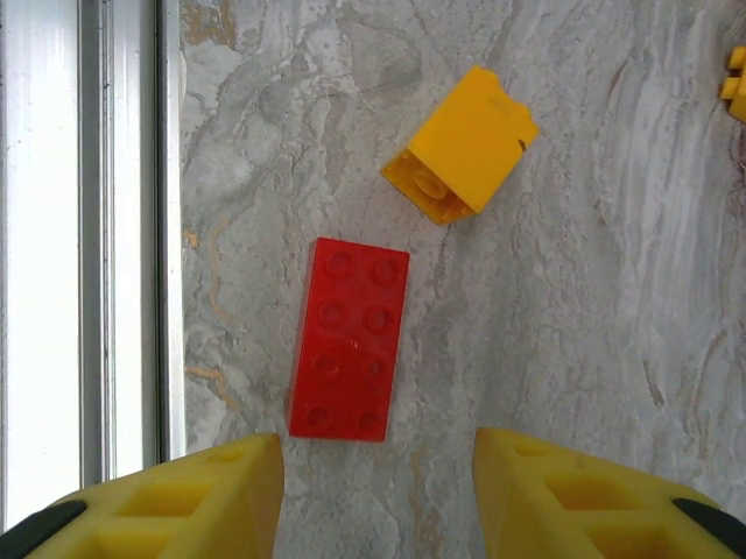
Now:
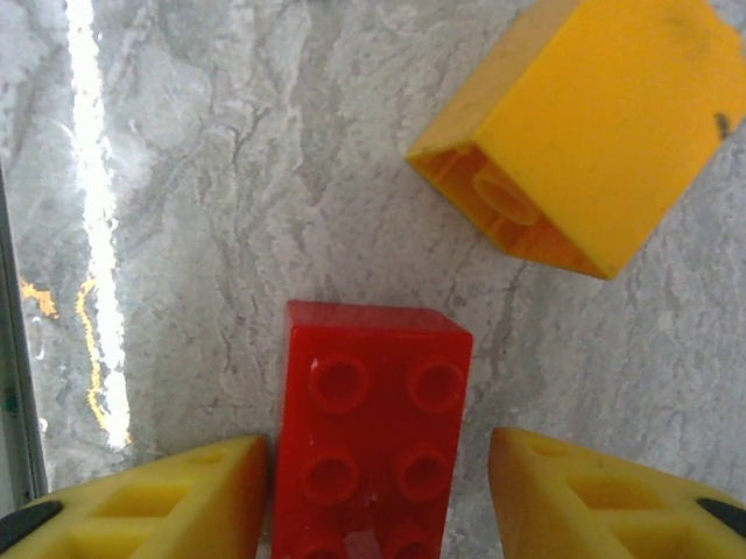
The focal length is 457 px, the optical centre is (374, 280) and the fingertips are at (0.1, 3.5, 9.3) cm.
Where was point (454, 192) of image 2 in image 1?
[406, 188]
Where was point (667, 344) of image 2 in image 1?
[542, 284]
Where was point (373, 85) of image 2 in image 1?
[362, 135]
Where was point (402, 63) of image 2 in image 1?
[376, 125]
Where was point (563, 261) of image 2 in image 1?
[459, 212]
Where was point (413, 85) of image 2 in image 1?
[382, 135]
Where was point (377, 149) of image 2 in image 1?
[364, 167]
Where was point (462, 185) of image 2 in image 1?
[409, 183]
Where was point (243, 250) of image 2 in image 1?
[295, 217]
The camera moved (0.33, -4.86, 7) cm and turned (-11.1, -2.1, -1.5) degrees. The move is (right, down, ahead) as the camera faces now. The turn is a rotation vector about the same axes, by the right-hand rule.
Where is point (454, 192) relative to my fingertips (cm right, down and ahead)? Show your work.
In image 1: (406, 188)
Lens distortion: small
Corrected for the turn = (406, 188) rotated by (11.1, 2.1, 1.5) degrees = (429, 92)
Parallax in y = 92 - 192 = -100 px
Pixels from centre = 92 - 280 = -188 px
Depth = (focal length × move down - pixels from centre × move ahead) / parallax = (457 × (-4.86) - (-188) × 7) / (-100) = (-2221.02 - (-1316)) / (-100) = -905.02 / (-100) = 9.1 cm
Right of the camera = (x - centre x) × depth / focal length = (454 - 374) × 9.1 / 457 = 1.6 cm
Down from the camera = (y - centre y) × depth / focal length = (192 - 280) × 9.1 / 457 = -1.8 cm
From the fingertips = (right, down, depth) - fingertips = (1.6, -1.8, 9.1) - (0.1, 3.5, 9.3) = (1.5, -5.3, -0.2) cm
Between the fingers? no
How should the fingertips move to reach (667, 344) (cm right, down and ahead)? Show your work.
In image 1: (542, 284)
Lens distortion: small
Corrected for the turn = (542, 284) rotated by (11.1, 2.1, 1.5) degrees = (565, 199)
Parallax in y = 199 - 344 = -145 px
Pixels from centre = 199 - 280 = -81 px
Depth = (focal length × move down - pixels from centre × move ahead) / parallax = (457 × (-4.86) - (-81) × 7) / (-145) = (-2221.02 - (-567)) / (-145) = -1654.02 / (-145) = 11.4 cm
Right of the camera = (x - centre x) × depth / focal length = (667 - 374) × 11.4 / 457 = 7.3 cm
Down from the camera = (y - centre y) × depth / focal length = (344 - 280) × 11.4 / 457 = 1.6 cm
From the fingertips = (right, down, depth) - fingertips = (7.3, 1.6, 11.4) - (0.1, 3.5, 9.3) = (7.2, -1.9, 2.1) cm
Between the fingers? no
